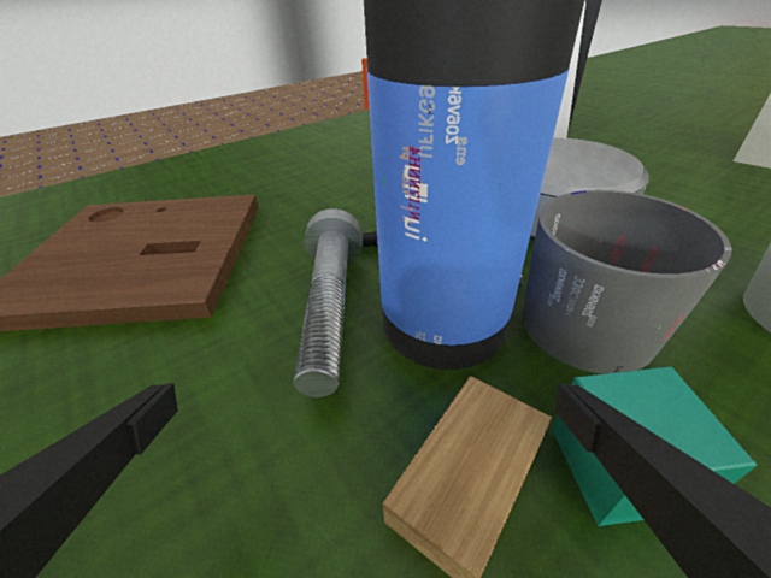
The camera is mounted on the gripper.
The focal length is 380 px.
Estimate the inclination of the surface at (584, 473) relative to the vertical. approximately 0 deg
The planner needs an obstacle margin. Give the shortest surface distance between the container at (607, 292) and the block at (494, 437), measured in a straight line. approximately 3.6 centimetres
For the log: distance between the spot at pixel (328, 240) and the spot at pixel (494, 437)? approximately 11.8 centimetres
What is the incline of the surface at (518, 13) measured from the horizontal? approximately 90 deg
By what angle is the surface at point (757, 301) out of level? approximately 83 deg
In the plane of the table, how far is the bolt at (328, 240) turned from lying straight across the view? approximately 88 deg
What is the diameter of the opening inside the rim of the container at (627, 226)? approximately 5.6 centimetres
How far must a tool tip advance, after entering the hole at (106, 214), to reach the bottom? approximately 0.3 centimetres
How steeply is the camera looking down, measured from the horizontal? approximately 40 deg
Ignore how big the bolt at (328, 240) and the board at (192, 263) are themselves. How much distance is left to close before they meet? approximately 4.4 centimetres
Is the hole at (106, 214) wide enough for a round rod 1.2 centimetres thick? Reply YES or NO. YES
